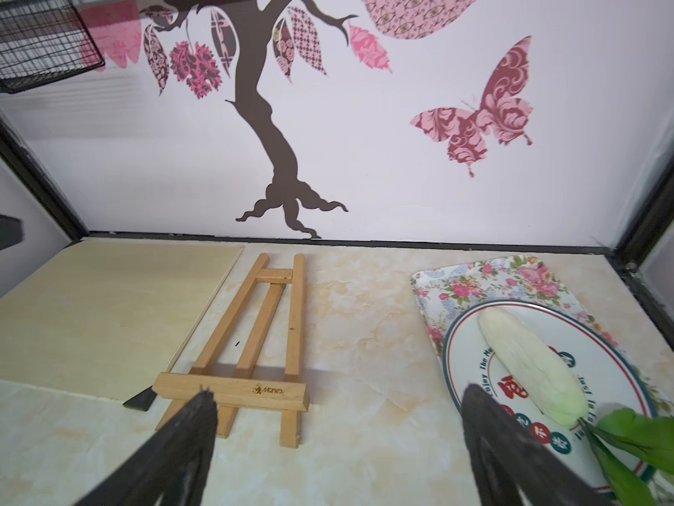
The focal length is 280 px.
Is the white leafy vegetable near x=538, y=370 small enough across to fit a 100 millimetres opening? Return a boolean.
true
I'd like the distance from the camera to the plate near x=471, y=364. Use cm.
35.6 centimetres
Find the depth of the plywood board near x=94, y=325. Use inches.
19.3 inches
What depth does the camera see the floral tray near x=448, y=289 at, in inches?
18.0 inches
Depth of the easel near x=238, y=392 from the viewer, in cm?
32.9 centimetres
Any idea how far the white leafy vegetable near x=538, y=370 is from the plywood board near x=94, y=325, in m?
0.665 metres
